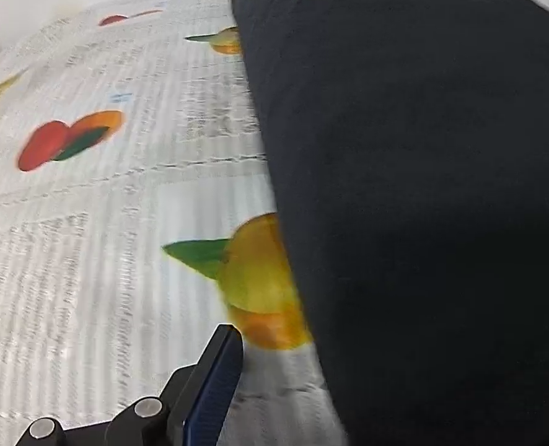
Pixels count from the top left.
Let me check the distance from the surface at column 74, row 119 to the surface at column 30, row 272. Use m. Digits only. 0.128
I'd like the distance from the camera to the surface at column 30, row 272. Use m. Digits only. 0.157
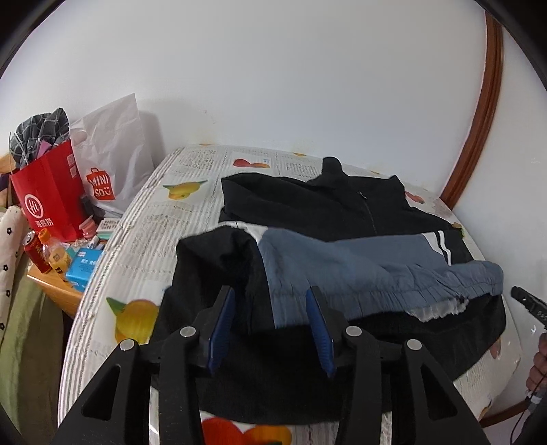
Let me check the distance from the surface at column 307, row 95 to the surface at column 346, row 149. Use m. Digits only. 0.190
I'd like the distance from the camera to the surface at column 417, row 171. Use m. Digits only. 0.571
